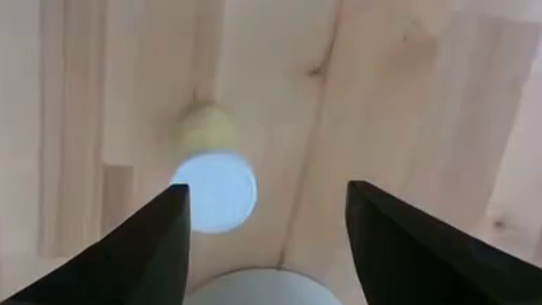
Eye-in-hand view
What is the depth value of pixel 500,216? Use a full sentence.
The estimated depth of pixel 500,216 from the camera is 8.7 inches.
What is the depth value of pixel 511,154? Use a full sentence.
The estimated depth of pixel 511,154 from the camera is 8.3 inches.
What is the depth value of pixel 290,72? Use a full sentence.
The estimated depth of pixel 290,72 from the camera is 7.3 inches.
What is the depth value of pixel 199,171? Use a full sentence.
The estimated depth of pixel 199,171 from the camera is 5.1 inches.
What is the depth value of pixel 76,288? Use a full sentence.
The estimated depth of pixel 76,288 from the camera is 2.3 inches.
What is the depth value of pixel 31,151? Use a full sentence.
The estimated depth of pixel 31,151 from the camera is 7.1 inches.
